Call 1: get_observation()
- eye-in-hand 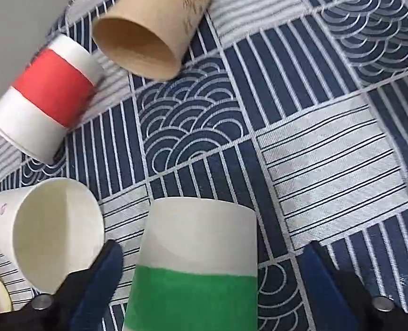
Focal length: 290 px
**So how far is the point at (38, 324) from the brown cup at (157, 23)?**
6.2 inches.

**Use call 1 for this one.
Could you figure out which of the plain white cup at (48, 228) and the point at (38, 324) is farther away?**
The plain white cup at (48, 228).

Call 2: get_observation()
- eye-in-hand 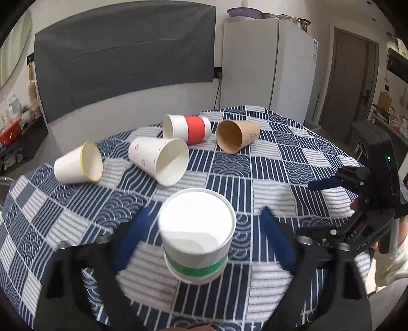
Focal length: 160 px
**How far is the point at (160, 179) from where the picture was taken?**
8.8 inches.

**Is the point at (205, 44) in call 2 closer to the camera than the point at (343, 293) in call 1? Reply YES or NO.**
NO.

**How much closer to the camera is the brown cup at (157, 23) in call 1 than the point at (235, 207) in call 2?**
2.5 inches.

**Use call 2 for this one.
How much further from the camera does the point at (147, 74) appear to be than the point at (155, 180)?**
20.3 inches.

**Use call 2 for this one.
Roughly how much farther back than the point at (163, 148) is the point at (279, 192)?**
1.3 inches.

